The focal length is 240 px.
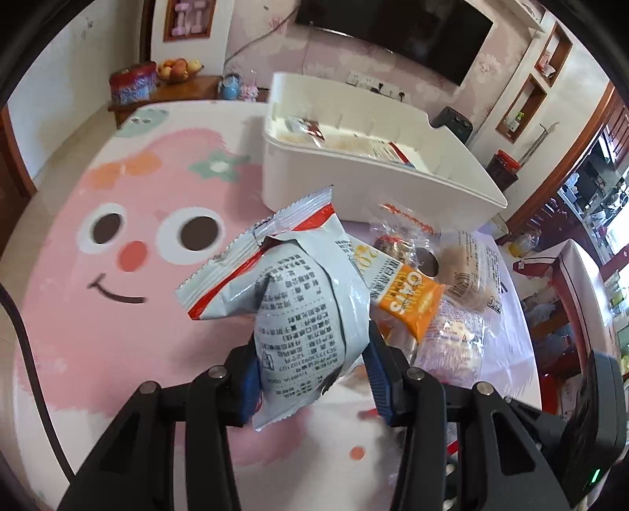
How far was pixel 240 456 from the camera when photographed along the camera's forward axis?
0.399 ft

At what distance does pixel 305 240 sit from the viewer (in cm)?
9.1

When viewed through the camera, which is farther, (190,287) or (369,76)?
(369,76)

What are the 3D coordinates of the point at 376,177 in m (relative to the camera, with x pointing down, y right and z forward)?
(-0.078, 0.054, 0.195)

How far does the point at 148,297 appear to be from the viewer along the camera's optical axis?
0.162m

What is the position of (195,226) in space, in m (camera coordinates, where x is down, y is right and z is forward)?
(-0.038, -0.110, 0.207)

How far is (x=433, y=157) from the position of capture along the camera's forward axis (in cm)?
37.3

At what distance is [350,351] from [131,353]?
6.41 inches

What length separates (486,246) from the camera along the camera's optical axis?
23.5cm

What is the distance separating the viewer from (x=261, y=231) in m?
0.097

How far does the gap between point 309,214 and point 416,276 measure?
106 mm

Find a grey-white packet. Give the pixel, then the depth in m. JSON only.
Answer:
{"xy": [303, 299], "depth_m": 0.077}

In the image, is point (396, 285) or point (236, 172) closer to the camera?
point (396, 285)

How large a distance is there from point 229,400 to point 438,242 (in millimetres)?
293

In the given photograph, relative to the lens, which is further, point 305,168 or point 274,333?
point 305,168

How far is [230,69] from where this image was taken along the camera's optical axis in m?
1.006

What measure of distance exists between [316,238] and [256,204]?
6.43 inches

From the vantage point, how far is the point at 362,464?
5.27 inches
